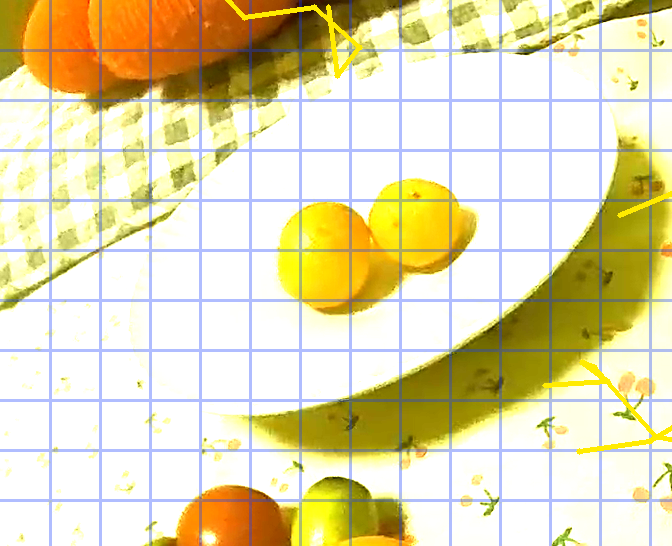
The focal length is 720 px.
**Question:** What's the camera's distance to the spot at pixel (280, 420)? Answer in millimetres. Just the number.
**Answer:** 266

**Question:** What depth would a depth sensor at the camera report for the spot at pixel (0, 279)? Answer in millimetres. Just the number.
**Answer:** 459

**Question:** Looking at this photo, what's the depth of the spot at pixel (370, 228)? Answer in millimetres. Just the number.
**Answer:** 282

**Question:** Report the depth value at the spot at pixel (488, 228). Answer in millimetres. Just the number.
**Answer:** 275

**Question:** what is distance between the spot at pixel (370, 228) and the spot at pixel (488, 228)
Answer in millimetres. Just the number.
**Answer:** 46

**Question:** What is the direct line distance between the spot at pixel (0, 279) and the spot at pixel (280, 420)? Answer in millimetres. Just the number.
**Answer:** 290

